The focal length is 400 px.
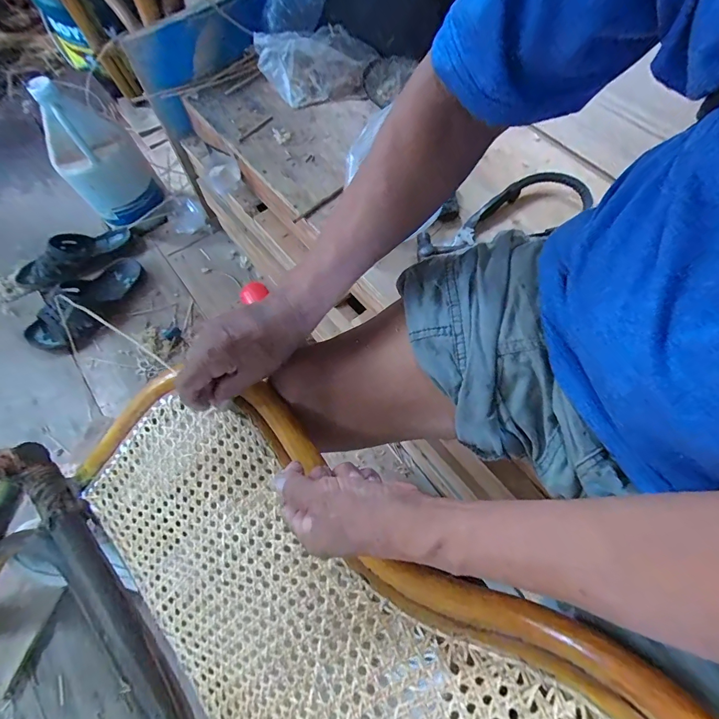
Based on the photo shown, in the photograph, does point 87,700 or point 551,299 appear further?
point 87,700

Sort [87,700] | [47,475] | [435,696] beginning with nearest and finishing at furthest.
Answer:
[435,696]
[47,475]
[87,700]

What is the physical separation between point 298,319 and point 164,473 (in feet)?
0.737

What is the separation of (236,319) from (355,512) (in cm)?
18.2

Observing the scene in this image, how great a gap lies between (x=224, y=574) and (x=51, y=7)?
150.3cm

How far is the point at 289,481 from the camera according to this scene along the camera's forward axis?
1.031 ft

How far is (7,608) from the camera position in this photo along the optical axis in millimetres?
580

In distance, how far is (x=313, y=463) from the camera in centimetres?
35.4

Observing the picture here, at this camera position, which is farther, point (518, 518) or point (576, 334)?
point (576, 334)

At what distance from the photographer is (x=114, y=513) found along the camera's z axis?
0.444 m

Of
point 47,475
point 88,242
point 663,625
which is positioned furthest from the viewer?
point 88,242

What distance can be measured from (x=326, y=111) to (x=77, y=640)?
0.865m

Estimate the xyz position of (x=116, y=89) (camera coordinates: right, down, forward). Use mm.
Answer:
(-696, -772, 1151)

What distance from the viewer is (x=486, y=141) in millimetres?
322

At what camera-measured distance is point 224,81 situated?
0.637 metres

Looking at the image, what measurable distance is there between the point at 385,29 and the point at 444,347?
22.08 inches

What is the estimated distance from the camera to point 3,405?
74.9cm

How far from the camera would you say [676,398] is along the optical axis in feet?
0.722

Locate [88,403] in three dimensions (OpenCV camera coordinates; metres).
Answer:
(-0.491, 0.080, 0.728)

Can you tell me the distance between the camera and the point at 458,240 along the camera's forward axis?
50.6cm

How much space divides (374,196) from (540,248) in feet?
0.515

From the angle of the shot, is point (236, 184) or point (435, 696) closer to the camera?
point (435, 696)

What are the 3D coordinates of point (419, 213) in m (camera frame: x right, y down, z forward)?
(0.050, -0.122, 0.335)
